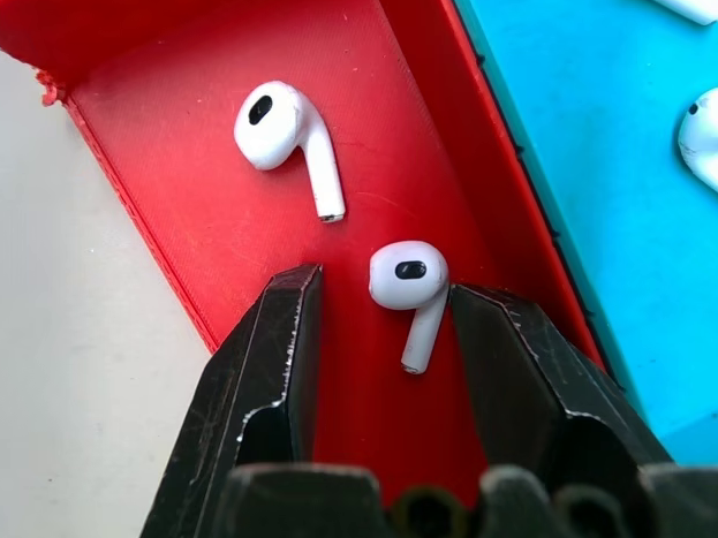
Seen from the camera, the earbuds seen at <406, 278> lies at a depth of 0.100 m.
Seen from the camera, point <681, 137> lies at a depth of 0.101 m.
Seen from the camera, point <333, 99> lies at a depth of 0.104 m.
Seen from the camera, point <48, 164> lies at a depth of 0.103 m.
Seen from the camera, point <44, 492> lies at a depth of 0.110 m.
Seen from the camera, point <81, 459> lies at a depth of 0.111 m.
